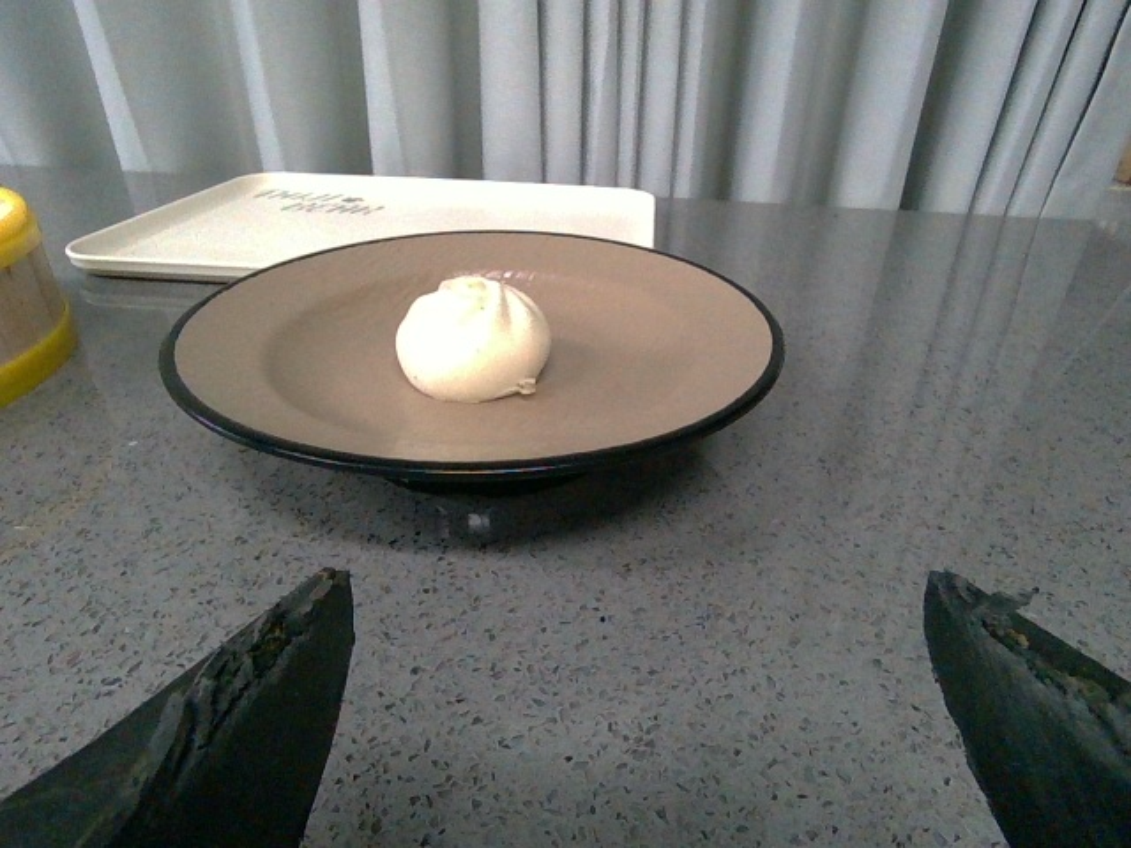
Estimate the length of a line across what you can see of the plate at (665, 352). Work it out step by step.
Actual size ≈ 20.3 cm
Opposite edges: (161, 357), (781, 357)
Size in pixels = 781 - 161 = 620 px
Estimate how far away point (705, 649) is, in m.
0.19
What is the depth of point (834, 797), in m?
0.15
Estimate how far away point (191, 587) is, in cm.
20.7
